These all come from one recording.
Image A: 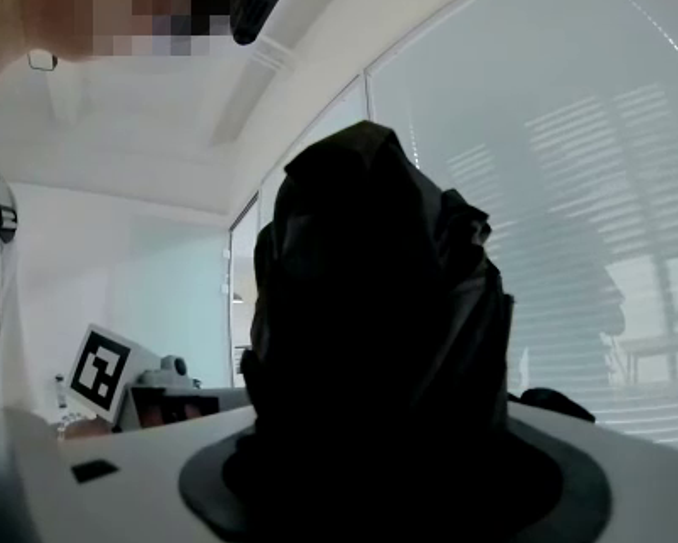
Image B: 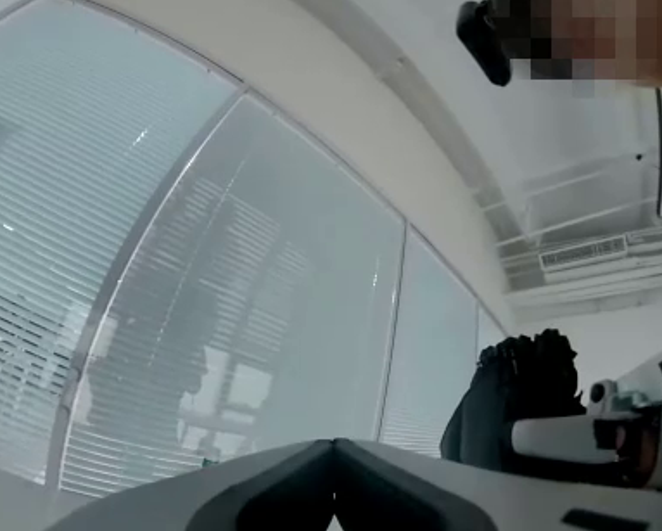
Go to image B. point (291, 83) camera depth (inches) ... 48.4
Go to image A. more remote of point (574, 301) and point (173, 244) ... point (173, 244)
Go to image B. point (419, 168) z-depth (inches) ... 73.7
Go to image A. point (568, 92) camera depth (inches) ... 13.7
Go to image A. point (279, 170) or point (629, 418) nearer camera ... point (629, 418)
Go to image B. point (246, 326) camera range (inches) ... 30.1
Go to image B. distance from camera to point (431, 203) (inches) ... 72.2
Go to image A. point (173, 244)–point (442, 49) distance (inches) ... 102.2
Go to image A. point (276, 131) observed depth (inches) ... 68.2
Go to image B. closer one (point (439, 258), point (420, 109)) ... point (439, 258)
